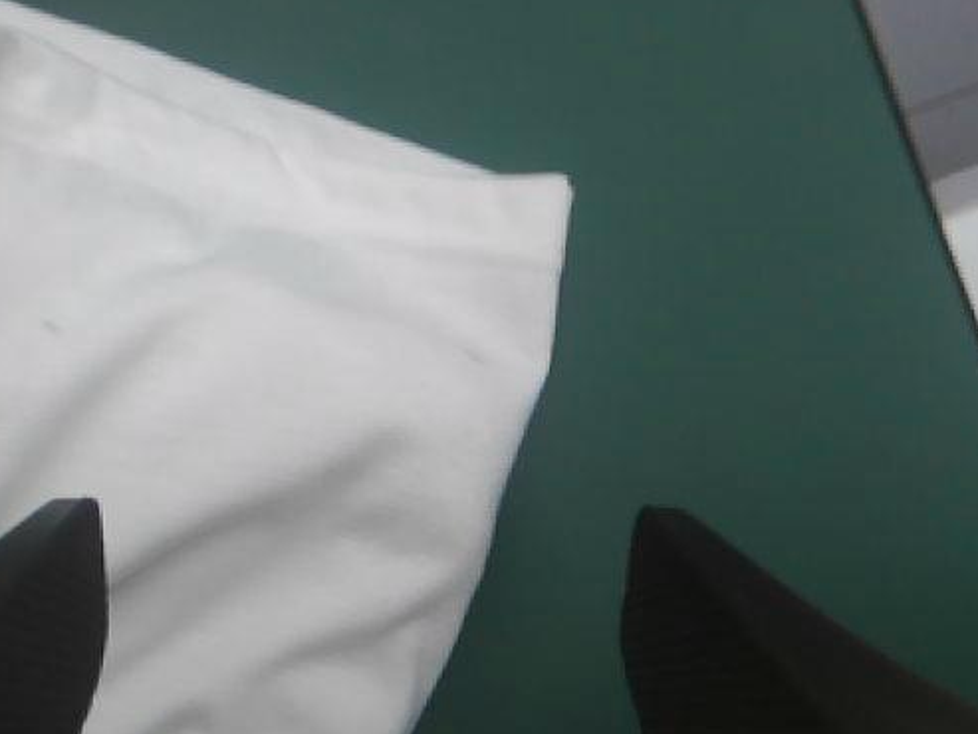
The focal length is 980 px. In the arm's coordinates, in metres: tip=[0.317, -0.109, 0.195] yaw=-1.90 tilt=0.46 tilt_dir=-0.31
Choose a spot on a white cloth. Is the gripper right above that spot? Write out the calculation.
White cloth: pixel (122, 324)
Going straight down, the gripper lands at: (362, 490)
Gap right in the picture ≈ -0.060 m
Gap up in the picture ≈ 0.040 m
Picture right, in the arm's axes = (cos(yaw), sin(yaw)) = (cos(-1.90), sin(-1.90)) = (-0.323, -0.946)
Picture up, in the arm's axes = (-sin(yaw), cos(yaw)) = (0.946, -0.323)
Move = gap right · picture right + gap up · picture up = -0.060 · (-0.323, -0.946) + 0.040 · (0.946, -0.323) = (0.057, 0.044) m
New position = tip + move = (0.317, -0.109) + (0.057, 0.044) = (0.374, -0.065) m
Length of the move = √(0.057² + 0.044²) = 0.072 m
Lined up (within 0.02 m)? 0.072 ≥ 0.02, so no
